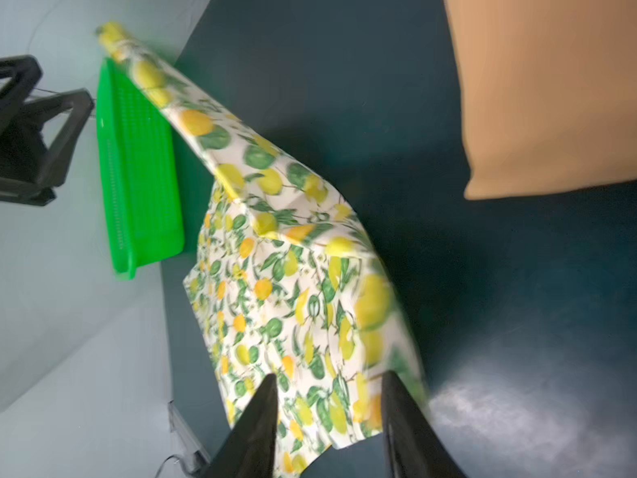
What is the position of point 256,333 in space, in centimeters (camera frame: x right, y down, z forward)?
(-6.7, 9.7, 30.6)

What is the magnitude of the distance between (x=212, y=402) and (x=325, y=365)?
416mm

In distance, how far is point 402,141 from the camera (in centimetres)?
18.7

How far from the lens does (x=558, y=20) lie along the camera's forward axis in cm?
11.7

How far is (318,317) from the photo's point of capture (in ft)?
0.736

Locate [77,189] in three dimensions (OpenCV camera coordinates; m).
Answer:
(-0.553, -0.109, 0.646)

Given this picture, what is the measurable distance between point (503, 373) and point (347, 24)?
0.831 feet

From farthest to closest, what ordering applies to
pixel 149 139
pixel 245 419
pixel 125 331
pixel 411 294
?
pixel 125 331 → pixel 149 139 → pixel 411 294 → pixel 245 419

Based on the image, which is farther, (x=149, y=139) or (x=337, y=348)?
(x=149, y=139)

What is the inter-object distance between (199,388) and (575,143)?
2.207ft

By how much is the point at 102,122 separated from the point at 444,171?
76.1cm

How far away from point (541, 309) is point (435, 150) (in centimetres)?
10.1

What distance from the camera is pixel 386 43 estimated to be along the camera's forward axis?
190mm

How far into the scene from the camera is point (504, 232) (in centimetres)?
14.6

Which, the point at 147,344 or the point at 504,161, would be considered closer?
the point at 504,161

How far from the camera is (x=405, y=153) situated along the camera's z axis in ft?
0.611

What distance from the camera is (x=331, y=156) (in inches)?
9.47

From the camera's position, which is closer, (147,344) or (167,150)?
(167,150)

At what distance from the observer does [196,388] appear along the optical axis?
23.42 inches

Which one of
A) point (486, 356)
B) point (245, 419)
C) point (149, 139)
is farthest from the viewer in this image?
point (149, 139)

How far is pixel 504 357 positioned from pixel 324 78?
236mm

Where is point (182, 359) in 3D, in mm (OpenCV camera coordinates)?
(-323, 268, 671)

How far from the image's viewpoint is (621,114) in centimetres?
10.6
